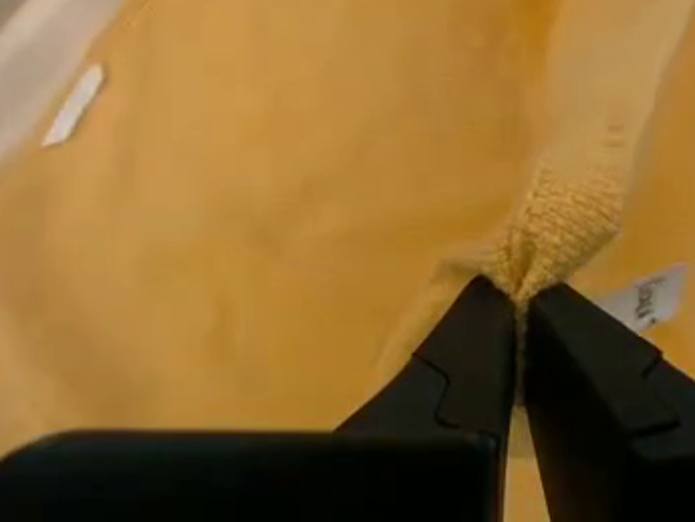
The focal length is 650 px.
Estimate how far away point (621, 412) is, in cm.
6.1
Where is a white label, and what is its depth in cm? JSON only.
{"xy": [87, 89], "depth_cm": 43.1}
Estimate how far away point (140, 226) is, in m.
0.38
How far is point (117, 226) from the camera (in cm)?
38.3
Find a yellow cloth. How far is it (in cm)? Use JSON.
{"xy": [373, 129], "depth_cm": 40.0}
